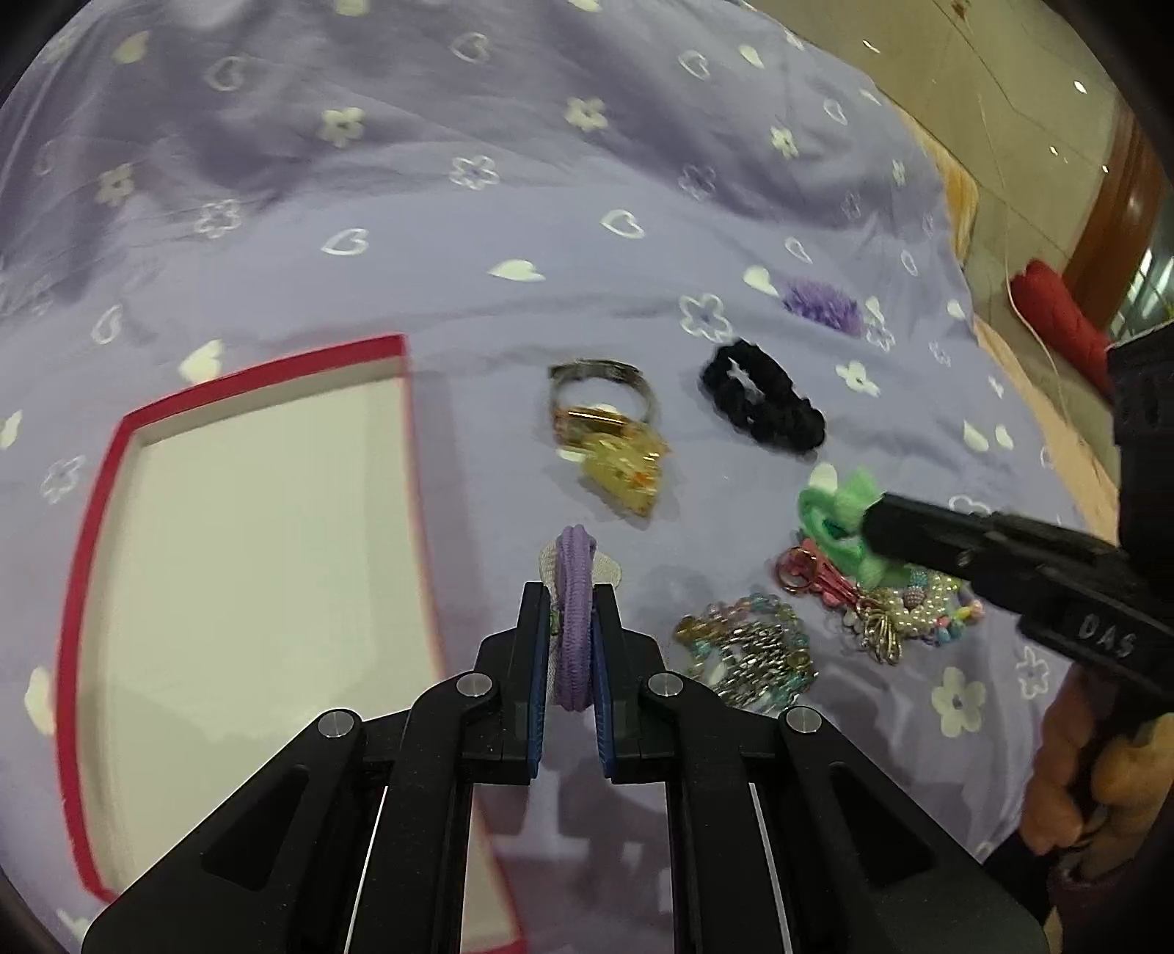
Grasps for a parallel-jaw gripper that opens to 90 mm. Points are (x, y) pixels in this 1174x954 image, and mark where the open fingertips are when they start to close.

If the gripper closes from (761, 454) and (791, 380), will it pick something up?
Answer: Yes

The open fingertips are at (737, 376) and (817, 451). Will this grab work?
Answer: No

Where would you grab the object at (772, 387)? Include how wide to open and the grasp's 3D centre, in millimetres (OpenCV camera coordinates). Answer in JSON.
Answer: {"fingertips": [[686, 385], [795, 385]], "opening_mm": 85, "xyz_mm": [112, -62, 266]}

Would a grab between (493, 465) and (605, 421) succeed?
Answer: No

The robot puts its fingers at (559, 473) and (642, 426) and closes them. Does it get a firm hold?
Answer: Yes

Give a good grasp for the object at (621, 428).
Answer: [[549, 478], [660, 430]]

